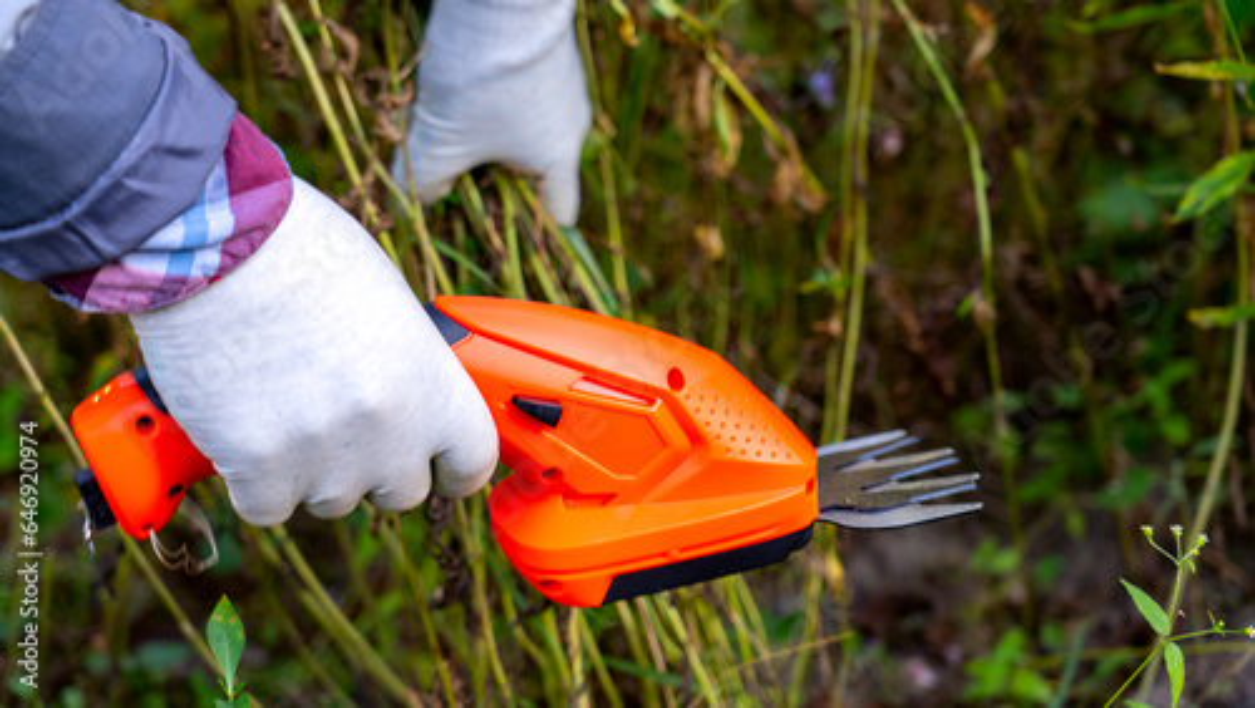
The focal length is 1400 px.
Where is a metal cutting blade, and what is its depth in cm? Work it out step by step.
Pixel: (887, 483)
Opposite edges: (817, 475), (975, 488)
Size in the image = √((975 - 817)² + (488 - 475)²) = 159 px
Actual size ≈ 6.8 cm
Depth = focal length · actual size / size in the image = 1400 · 6.8 / 159 = 59.9 cm
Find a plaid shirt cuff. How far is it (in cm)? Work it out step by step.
Pixel: (194, 234)
Opposite edges: (84, 310), (287, 164)
Size in the image = √((287 - 84)² + (310 - 164)²) = 250 px
Actual size ≈ 8.7 cm
Depth = focal length · actual size / size in the image = 1400 · 8.7 / 250 = 48.7 cm
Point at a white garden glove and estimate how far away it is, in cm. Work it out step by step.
Pixel: (320, 377)
Opposite edges: (192, 297), (480, 485)
Size in the image = √((480 - 192)² + (485 - 297)²) = 344 px
Actual size ≈ 12.4 cm
Depth = focal length · actual size / size in the image = 1400 · 12.4 / 344 = 50.5 cm
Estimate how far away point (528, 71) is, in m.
0.601
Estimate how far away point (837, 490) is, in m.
0.599
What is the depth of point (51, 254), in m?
0.473
